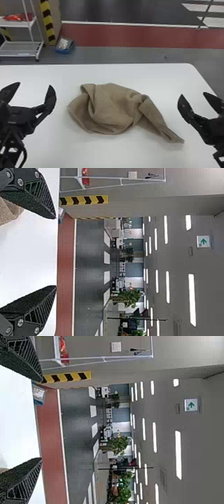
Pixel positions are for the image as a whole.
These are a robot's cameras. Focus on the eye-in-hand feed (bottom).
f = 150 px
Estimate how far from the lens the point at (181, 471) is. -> 402.8 centimetres or so.
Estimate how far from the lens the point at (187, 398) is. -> 347.5 centimetres or so.
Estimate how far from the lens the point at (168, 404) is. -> 471.9 centimetres or so.
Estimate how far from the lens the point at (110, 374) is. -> 203.2 centimetres or so.
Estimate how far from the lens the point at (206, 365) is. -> 196.1 centimetres or so.
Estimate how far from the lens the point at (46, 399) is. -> 244.8 centimetres or so.
